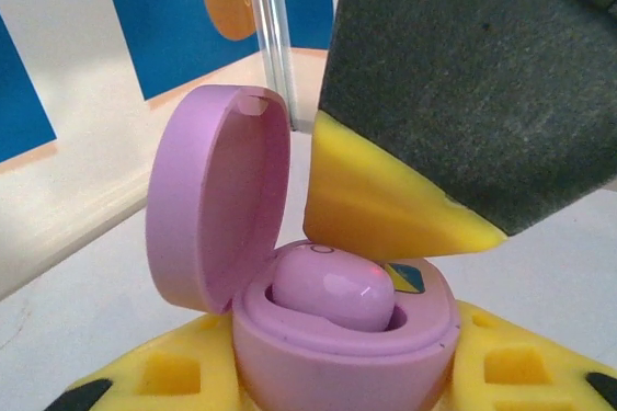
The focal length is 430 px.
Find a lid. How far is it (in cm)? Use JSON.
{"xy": [217, 186], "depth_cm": 8.3}
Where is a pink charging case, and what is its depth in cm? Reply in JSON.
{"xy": [320, 376], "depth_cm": 5.7}
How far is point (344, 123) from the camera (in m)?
0.063
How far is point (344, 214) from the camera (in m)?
0.074
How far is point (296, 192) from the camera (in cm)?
59.9
